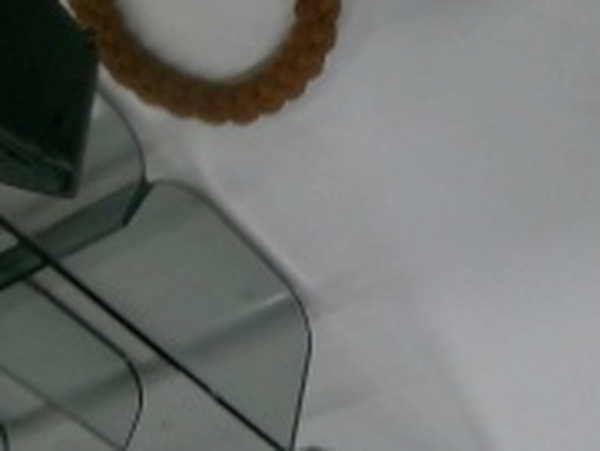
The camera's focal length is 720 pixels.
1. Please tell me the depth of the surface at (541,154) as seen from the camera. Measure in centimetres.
15.3 cm
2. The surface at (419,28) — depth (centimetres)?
14.0 cm
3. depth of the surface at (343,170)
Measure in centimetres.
16.7 cm
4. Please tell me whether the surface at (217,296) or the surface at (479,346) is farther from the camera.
the surface at (479,346)
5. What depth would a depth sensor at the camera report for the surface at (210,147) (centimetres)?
17.0 cm
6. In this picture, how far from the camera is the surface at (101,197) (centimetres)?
15.9 cm
